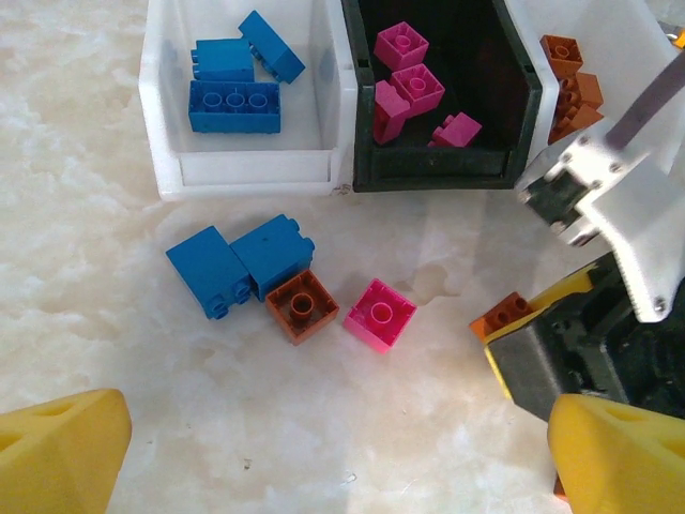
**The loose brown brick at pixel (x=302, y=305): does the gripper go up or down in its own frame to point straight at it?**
In the tool frame, the vertical direction toward the loose brown brick at pixel (x=302, y=305) is down.

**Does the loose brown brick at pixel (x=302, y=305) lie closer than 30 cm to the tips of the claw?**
Yes.

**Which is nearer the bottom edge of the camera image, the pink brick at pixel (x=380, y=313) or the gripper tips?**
The gripper tips are nearer the bottom of the camera image than the pink brick at pixel (x=380, y=313).

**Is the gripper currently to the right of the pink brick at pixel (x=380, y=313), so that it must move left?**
No.

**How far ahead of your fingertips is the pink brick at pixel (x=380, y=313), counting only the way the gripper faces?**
Measured along the approach axis, the fingertips are short of the pink brick at pixel (x=380, y=313) by 14.5 cm.

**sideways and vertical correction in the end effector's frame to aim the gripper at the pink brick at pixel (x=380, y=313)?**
In the tool frame, pointing the fingers straight at the pink brick at pixel (x=380, y=313) calls for a shift of 2.5 cm to the right and 6.8 cm down.

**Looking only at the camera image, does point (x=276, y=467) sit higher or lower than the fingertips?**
Point (x=276, y=467) is lower in the camera image.

